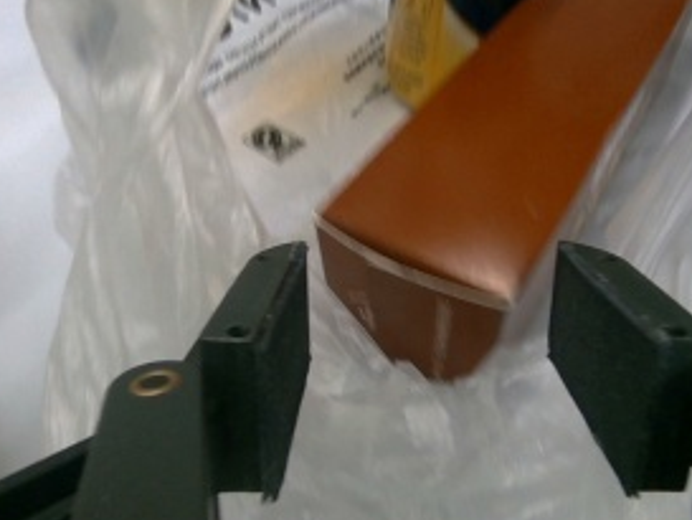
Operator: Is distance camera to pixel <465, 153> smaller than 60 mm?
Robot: No.
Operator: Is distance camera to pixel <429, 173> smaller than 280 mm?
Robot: Yes.
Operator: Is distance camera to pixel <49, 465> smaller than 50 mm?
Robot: No.
